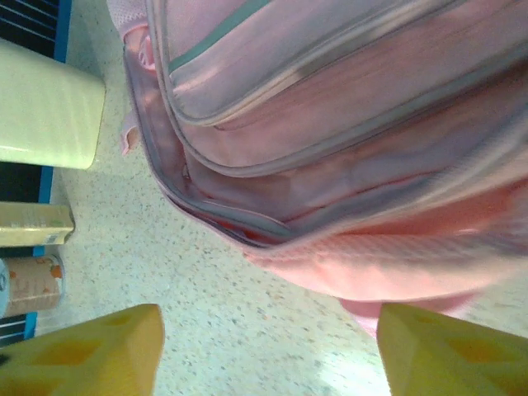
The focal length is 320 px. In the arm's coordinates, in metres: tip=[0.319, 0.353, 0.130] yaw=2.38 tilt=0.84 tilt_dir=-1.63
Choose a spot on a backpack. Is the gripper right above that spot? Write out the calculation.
Backpack: pixel (343, 136)
Going straight down, the gripper lands at: (353, 295)
Gap right in the picture: about 0.001 m
Gap up in the picture: about 0.071 m
Picture right, in the arm's axes = (cos(yaw), sin(yaw)) = (cos(2.38), sin(2.38)) = (-0.724, 0.690)
Picture up, in the arm's axes = (-sin(yaw), cos(yaw)) = (-0.690, -0.724)
Move = gap right * picture right + gap up * picture up = 0.001 * (-0.724, 0.690) + 0.071 * (-0.690, -0.724) = (-0.050, -0.051) m
Target = tip + move = (0.319, 0.353) + (-0.050, -0.051) = (0.269, 0.302) m
Distance to move = sqrt((-0.050)^2 + (-0.051)^2) = 0.071 m
Lined up (within 0.02 m)? 0.071 >= 0.02, so no
